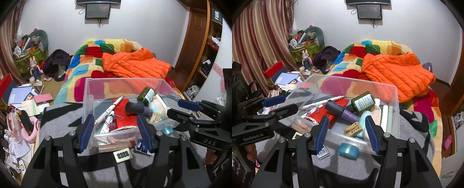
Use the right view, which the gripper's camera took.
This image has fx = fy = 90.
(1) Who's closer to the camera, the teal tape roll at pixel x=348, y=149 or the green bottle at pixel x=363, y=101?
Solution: the teal tape roll
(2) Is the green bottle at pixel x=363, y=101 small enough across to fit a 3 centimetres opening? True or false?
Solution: false
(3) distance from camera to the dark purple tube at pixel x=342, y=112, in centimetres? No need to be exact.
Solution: roughly 20 centimetres
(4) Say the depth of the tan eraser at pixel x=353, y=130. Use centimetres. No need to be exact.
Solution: roughly 18 centimetres
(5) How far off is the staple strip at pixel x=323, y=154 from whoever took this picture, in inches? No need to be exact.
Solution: roughly 6 inches
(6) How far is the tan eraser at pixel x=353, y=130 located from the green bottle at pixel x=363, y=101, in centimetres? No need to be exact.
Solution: roughly 7 centimetres
